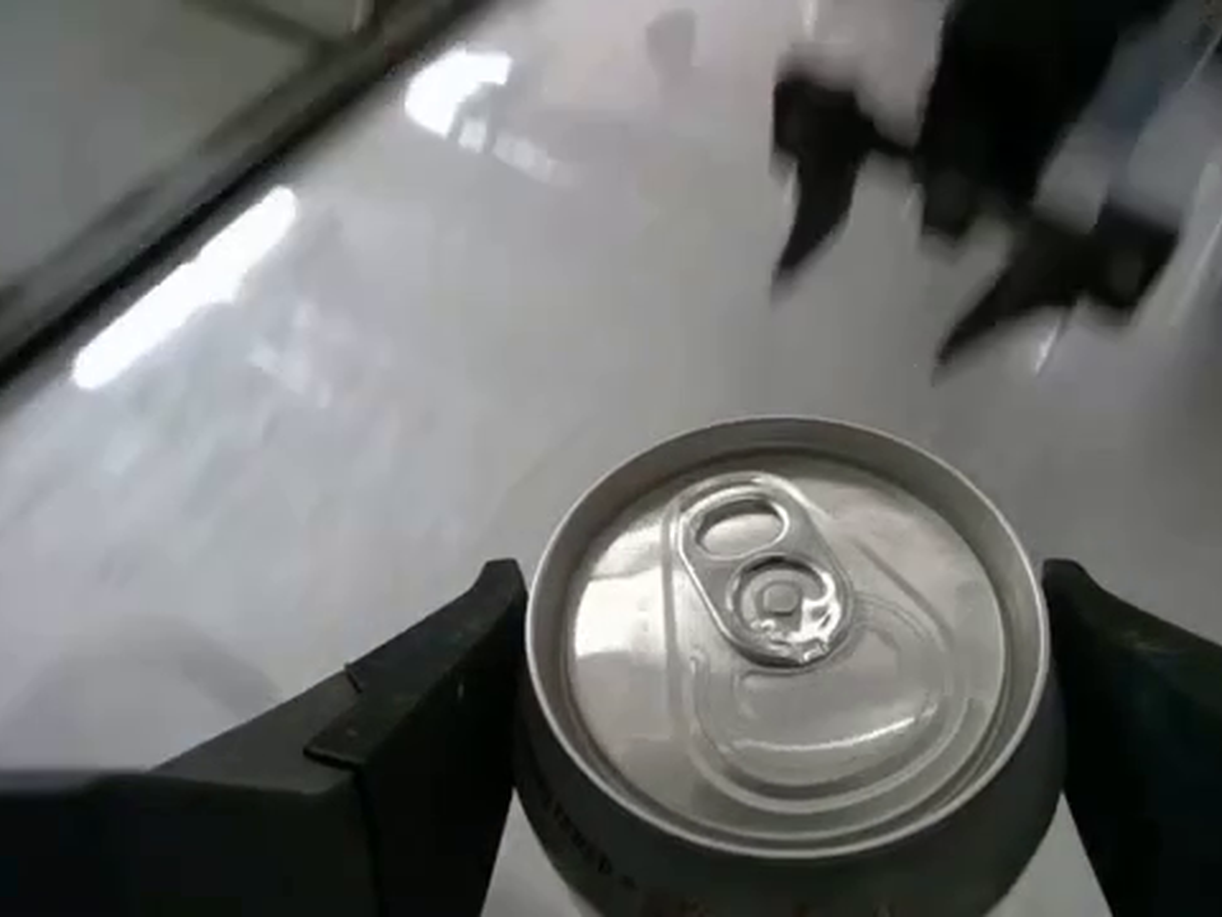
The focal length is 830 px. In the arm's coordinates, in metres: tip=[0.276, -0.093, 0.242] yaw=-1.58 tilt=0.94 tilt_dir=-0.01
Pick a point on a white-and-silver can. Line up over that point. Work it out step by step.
White-and-silver can: pixel (793, 717)
Spot straight below the gripper: (792, 609)
Error right in the picture ~ -0.002 m
Error up in the picture ~ -0.019 m
Picture right, in the arm's axes = (cos(yaw), sin(yaw)) = (cos(-1.58), sin(-1.58)) = (-0.009, -1.000)
Picture up, in the arm's axes = (-sin(yaw), cos(yaw)) = (1.000, -0.009)
Move = error right * picture right + error up * picture up = -0.002 * (-0.009, -1.000) + (-0.019) * (1.000, -0.009) = (-0.019, 0.002) m
Target = tip + move = (0.276, -0.093) + (-0.019, 0.002) = (0.257, -0.091) m
Distance to move = sqrt((-0.019)**2 + 0.002**2) = 0.019 m
Already lined up (within 0.02 m)? 0.019 < 0.02, so yes
